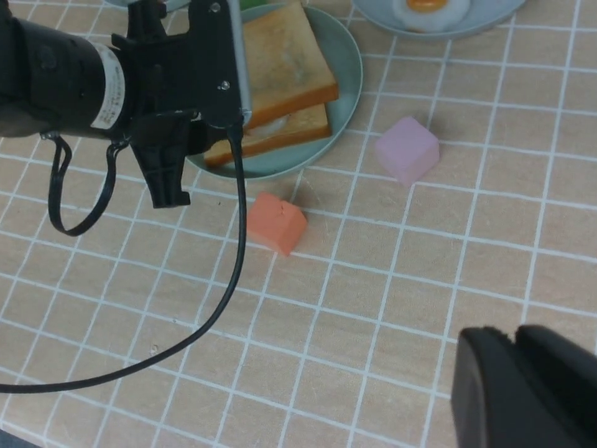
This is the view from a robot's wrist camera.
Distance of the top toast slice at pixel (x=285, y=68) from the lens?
49.1 cm
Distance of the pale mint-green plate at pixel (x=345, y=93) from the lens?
50.5 cm
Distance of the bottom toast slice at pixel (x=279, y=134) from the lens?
49.3 cm
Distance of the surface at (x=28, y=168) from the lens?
58.6 cm
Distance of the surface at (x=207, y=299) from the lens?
47.5 cm
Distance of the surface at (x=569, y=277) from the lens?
40.6 cm
